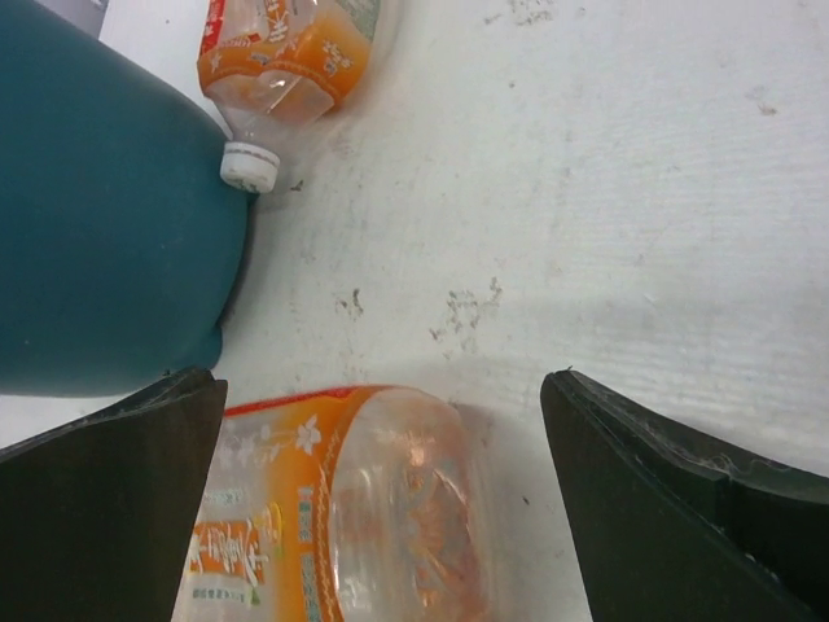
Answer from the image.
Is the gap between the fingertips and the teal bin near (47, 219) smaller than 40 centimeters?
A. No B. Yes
B. Yes
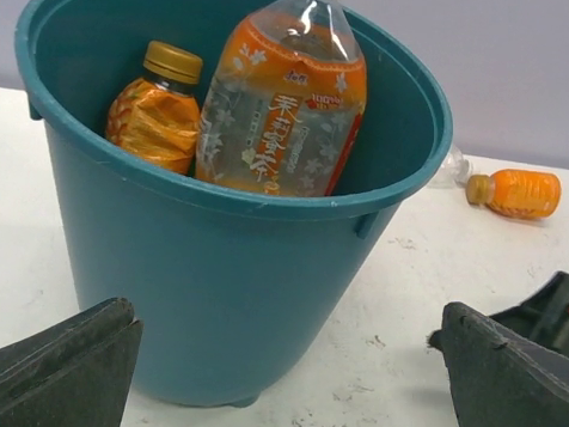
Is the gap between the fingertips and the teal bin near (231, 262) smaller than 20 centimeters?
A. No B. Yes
B. Yes
